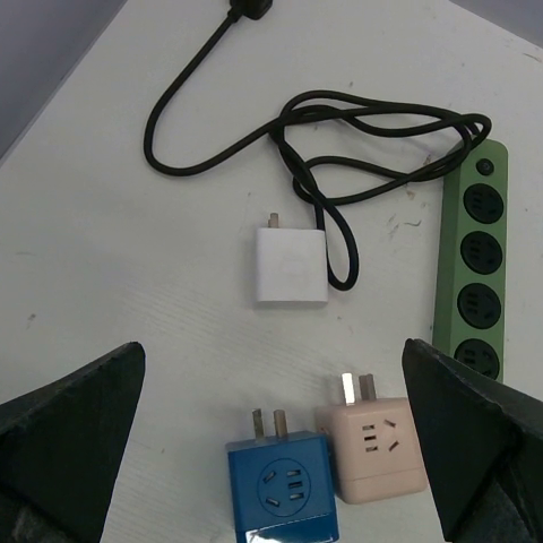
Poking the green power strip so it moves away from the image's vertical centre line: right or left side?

left

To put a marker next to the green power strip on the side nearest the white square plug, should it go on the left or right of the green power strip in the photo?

left

